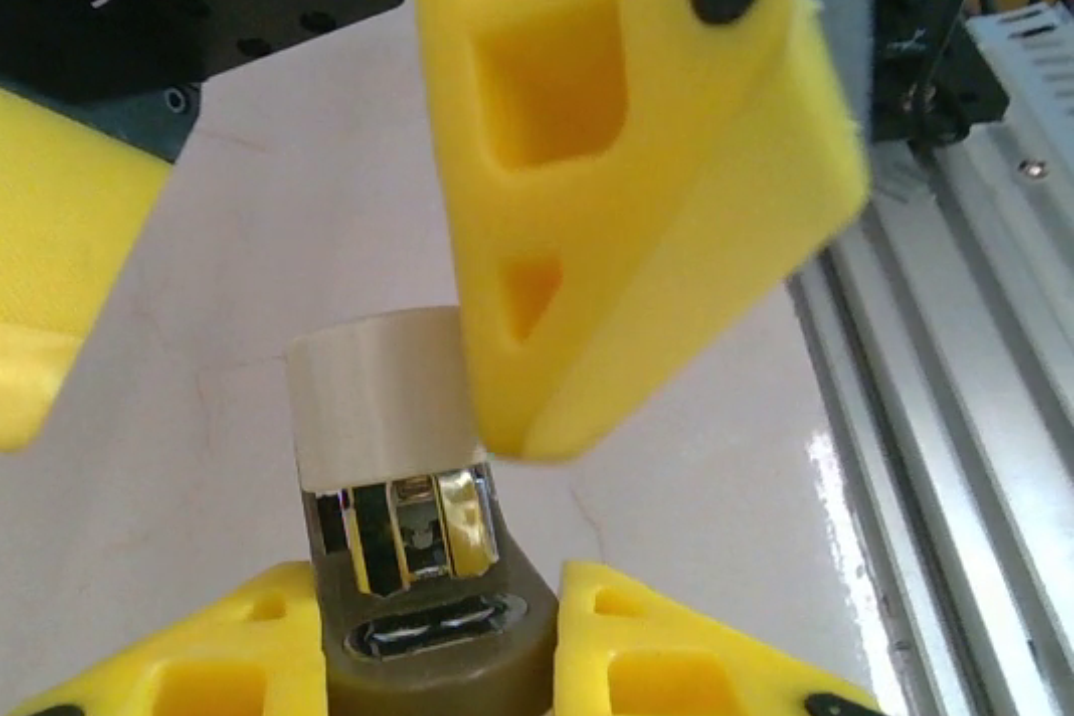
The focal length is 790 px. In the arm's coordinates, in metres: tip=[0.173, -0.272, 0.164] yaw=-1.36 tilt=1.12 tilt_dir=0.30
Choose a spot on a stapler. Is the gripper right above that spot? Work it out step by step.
Stapler: at (381, 409)
Spot straight below the gripper: (444, 616)
Error right in the picture ≈ 0.001 m
Error up in the picture ≈ 0.009 m
Picture right, in the arm's axes = (cos(yaw), sin(yaw)) = (cos(-1.36), sin(-1.36)) = (0.209, -0.978)
Picture up, in the arm's axes = (-sin(yaw), cos(yaw)) = (0.978, 0.209)
Move = error right × picture right + error up × picture up = 0.001 × (0.209, -0.978) + 0.009 × (0.978, 0.209) = (0.009, 0.001) m
Target = tip + move = (0.173, -0.272) + (0.009, 0.001) = (0.182, -0.271) m
Distance to move = √(0.009² + 0.001²) = 0.009 m
Lined up (within 0.02 m)? 0.009 < 0.02, so yes
